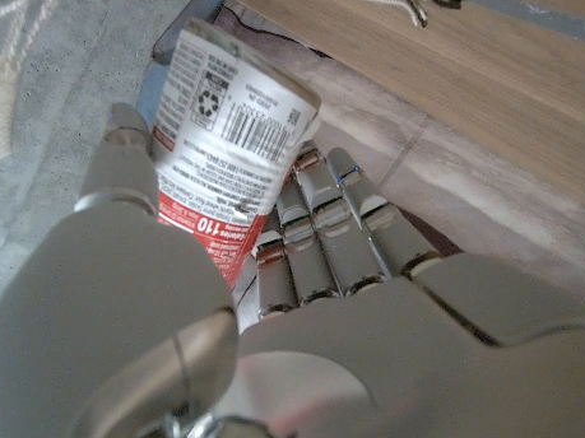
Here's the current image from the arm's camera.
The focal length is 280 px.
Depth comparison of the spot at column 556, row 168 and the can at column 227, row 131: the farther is the spot at column 556, row 168.
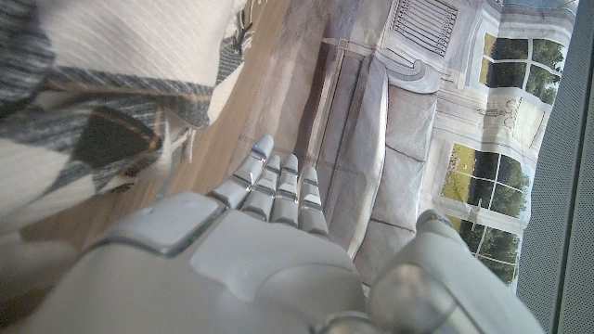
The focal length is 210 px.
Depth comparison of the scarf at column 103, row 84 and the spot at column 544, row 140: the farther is the spot at column 544, row 140.
